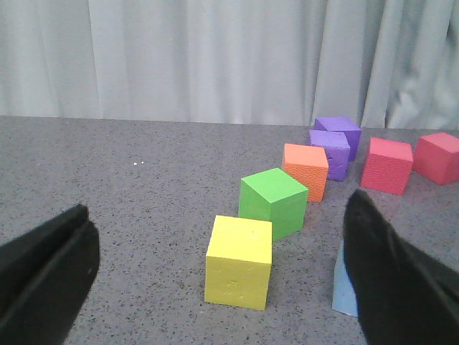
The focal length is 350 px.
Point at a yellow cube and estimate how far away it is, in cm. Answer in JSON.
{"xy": [239, 251], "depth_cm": 32.9}
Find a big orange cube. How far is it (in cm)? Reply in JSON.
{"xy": [305, 162], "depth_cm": 49.1}
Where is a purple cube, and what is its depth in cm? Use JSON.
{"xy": [335, 123], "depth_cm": 61.6}
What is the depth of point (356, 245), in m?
0.095
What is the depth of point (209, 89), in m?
0.724
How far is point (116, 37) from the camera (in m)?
0.668
